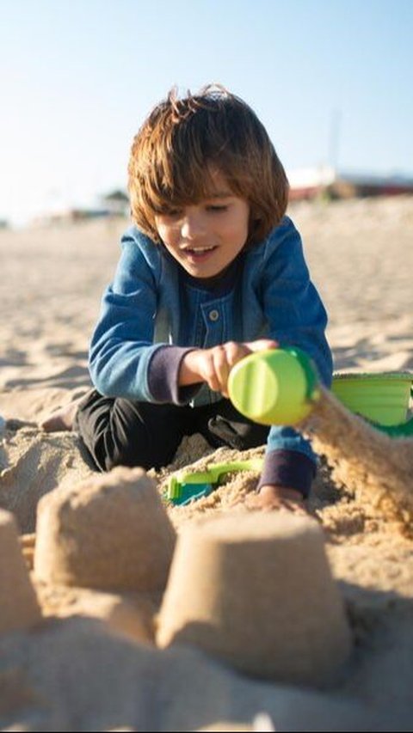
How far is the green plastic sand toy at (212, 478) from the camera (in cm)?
237.3
